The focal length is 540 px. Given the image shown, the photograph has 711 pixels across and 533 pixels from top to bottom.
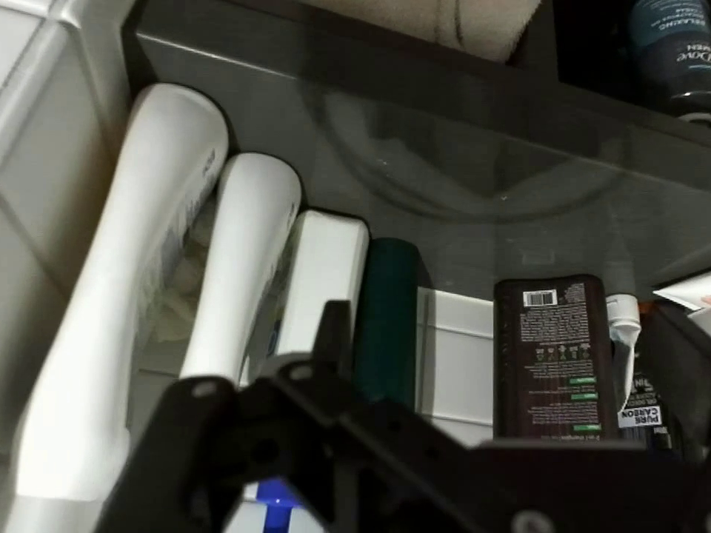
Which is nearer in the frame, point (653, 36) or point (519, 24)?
point (519, 24)

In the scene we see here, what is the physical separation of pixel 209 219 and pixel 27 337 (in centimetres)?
14.0

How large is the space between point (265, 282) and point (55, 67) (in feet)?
0.451

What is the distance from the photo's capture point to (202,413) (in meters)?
0.102

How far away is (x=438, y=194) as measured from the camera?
333 mm

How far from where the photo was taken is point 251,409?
0.112 m

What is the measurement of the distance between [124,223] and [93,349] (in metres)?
0.052

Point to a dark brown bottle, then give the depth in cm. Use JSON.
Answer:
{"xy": [554, 348], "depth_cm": 38.5}

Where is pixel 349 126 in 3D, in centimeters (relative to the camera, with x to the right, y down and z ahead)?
(-0.3, -7.5, 29.0)

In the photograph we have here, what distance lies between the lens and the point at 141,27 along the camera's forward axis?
0.853 ft

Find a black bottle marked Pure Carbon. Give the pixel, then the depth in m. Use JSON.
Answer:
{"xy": [639, 416], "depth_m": 0.400}

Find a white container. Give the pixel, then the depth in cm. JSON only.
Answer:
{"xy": [321, 285], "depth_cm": 34.3}

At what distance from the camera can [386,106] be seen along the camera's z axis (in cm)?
27.3

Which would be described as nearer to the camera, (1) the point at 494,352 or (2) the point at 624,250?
(2) the point at 624,250

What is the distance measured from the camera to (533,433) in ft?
1.210

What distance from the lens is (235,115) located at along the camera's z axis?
294mm

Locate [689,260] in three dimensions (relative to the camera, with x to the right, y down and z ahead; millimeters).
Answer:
(235, -4, 364)

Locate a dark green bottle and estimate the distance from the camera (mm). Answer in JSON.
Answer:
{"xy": [387, 326], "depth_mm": 356}

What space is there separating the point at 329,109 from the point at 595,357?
9.77 inches

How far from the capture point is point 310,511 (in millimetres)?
110

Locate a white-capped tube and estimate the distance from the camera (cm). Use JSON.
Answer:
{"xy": [622, 319], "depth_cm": 40.7}

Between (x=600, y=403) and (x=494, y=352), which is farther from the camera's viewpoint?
(x=494, y=352)
